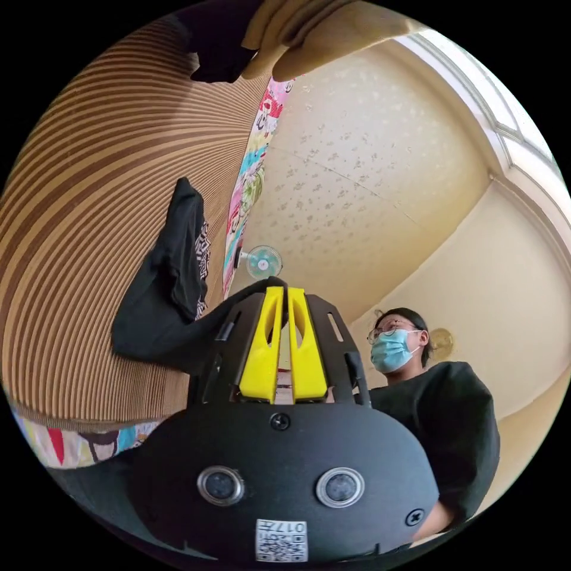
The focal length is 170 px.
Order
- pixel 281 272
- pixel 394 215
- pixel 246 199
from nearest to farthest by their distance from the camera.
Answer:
1. pixel 246 199
2. pixel 394 215
3. pixel 281 272

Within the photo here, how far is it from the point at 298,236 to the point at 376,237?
1.072 meters

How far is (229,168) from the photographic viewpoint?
0.590m

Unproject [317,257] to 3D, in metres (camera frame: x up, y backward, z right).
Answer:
(0.485, -2.350, 0.413)

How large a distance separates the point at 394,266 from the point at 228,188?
2.766 meters

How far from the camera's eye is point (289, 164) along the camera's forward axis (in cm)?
136.1

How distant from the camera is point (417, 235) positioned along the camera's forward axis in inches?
78.36

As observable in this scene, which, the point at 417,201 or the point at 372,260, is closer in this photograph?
the point at 417,201

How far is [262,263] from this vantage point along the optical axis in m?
1.944

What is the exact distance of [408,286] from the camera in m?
2.879

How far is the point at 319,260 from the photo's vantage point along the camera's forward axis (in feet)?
7.814

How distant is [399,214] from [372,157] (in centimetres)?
86.1

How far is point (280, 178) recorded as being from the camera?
1480 millimetres

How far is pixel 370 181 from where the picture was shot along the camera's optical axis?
4.752ft

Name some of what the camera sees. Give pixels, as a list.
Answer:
- black patterned shirt (169, 285)
- striped mat (88, 238)

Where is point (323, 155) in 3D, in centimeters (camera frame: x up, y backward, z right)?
(130.8, -127.8, 34.0)

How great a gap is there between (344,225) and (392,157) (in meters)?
0.997

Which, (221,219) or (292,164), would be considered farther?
(292,164)
